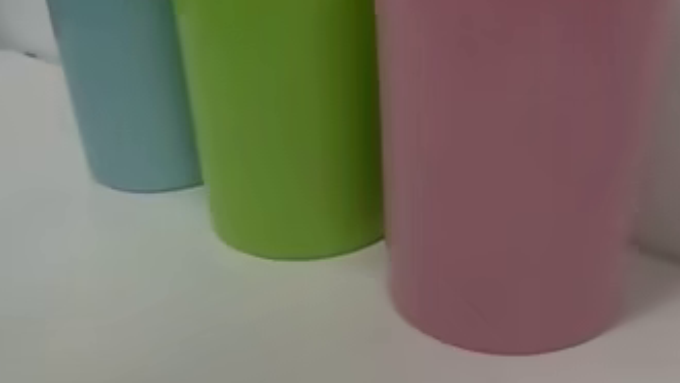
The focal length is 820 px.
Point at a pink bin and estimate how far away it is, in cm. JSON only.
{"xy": [518, 87], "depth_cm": 38.9}
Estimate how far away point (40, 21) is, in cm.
96.9
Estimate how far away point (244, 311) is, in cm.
52.8
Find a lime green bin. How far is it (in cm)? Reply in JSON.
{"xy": [275, 23], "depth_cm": 48.7}
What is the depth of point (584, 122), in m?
0.400
